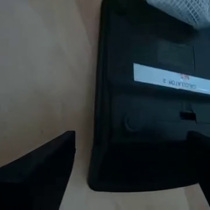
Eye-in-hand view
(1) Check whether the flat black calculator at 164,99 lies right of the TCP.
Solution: yes
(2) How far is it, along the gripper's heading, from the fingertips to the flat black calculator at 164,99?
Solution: approx. 1.8 cm
